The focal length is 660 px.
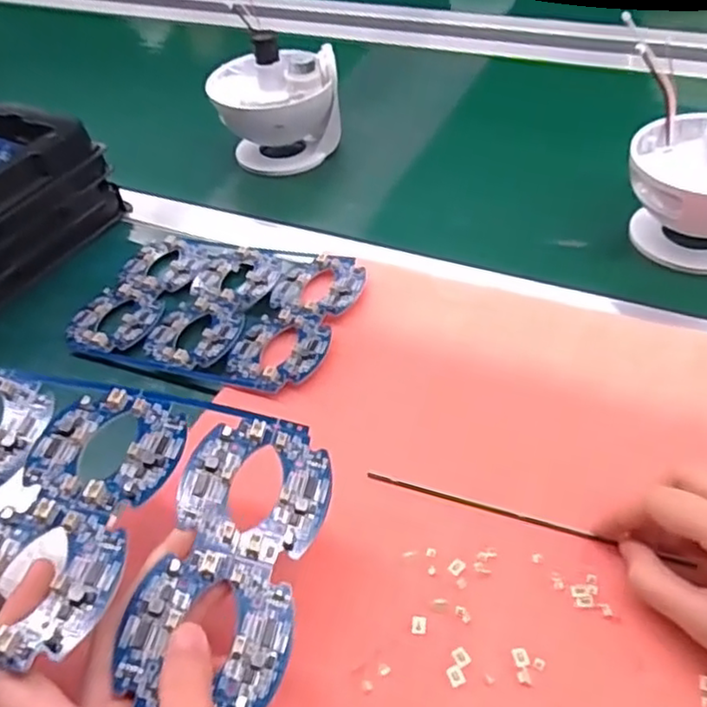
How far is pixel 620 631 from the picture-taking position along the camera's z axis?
1.002 ft

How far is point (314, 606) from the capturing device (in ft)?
1.039

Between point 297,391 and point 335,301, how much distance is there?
8.2cm

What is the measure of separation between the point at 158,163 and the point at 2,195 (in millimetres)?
1627

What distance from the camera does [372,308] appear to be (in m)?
0.462

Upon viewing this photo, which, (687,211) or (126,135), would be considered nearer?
(687,211)

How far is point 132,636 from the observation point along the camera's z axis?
25.9 centimetres

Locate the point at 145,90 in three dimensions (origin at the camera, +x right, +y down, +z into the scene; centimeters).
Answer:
(-58.5, -74.1, 186.4)

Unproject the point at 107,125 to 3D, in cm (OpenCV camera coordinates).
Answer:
(-68.9, -63.8, 184.7)

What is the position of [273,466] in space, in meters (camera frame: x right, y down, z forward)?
(-0.037, 0.053, 0.308)

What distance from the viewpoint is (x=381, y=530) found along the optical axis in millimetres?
348

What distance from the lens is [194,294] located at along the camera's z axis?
1.638 feet

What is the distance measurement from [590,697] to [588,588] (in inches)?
1.97

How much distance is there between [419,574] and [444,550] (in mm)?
19

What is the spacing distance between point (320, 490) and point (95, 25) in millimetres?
1759

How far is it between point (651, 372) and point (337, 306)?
0.691ft

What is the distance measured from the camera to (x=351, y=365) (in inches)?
16.95

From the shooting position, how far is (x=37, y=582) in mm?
250

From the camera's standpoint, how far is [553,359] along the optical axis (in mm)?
431

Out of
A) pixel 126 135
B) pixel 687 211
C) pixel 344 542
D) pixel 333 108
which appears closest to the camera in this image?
pixel 344 542

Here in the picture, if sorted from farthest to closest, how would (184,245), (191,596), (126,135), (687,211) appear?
(126,135) → (184,245) → (687,211) → (191,596)

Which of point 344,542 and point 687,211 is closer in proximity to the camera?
point 344,542

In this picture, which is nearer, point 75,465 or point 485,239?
point 75,465
